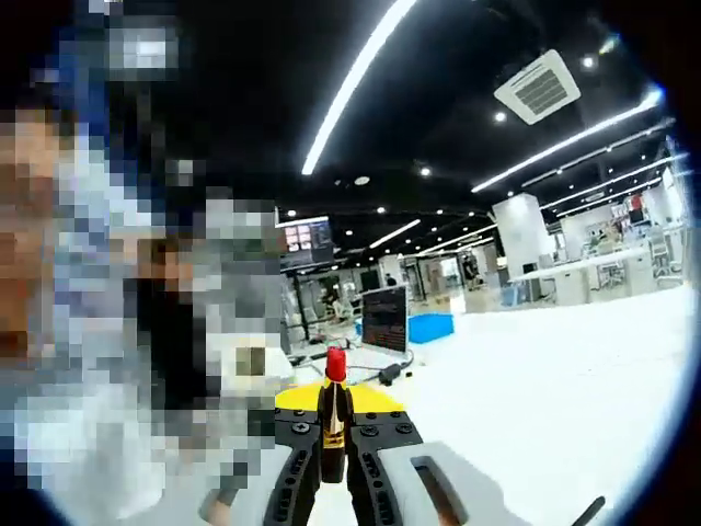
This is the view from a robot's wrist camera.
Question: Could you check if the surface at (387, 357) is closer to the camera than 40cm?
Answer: no

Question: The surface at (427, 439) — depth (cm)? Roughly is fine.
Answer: about 28cm

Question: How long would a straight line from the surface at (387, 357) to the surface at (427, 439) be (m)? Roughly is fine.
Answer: about 0.51m

